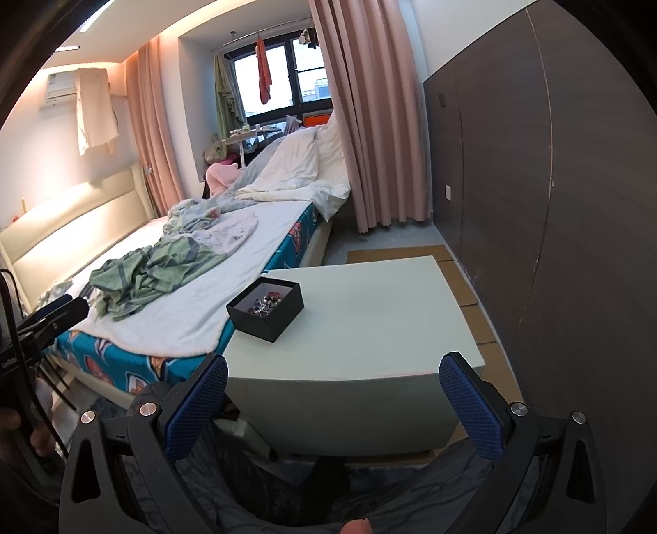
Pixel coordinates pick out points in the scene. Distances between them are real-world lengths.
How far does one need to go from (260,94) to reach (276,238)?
6.622ft

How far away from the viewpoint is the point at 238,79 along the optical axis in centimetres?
211.2

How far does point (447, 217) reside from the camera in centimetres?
155.5

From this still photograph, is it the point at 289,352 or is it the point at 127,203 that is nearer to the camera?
the point at 289,352

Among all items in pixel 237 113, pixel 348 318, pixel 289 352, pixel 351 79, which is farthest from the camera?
pixel 237 113

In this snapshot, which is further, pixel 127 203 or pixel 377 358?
pixel 127 203

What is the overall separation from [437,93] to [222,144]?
198.5 cm

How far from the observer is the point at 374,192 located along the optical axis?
1.81m

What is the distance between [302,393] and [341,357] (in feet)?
0.28

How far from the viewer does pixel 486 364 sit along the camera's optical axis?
30.71 inches

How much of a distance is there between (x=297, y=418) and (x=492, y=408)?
1.430 feet

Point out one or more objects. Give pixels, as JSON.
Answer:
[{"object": "jewelry", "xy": [267, 305]}]

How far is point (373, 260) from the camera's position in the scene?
5.256 feet

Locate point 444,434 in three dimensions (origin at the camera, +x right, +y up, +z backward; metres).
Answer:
(0.242, -0.327, -0.435)

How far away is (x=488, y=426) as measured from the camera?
62 mm

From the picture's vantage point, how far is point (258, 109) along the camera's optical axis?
2433 millimetres

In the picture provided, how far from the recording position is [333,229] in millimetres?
2057

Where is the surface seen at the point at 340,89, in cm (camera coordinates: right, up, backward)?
(5.6, 133.0, -137.8)
